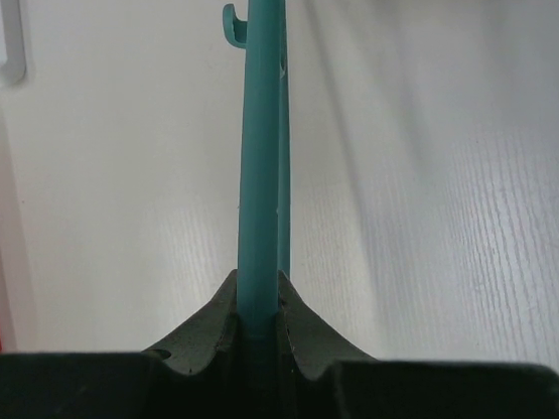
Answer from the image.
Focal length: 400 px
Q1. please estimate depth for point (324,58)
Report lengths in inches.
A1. 11.3

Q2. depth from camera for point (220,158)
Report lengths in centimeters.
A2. 31.4

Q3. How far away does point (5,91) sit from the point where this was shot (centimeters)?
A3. 38.0

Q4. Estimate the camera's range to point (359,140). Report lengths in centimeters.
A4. 28.2

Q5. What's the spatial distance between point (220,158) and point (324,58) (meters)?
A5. 0.108

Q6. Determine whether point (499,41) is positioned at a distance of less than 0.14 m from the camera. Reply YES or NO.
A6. NO.

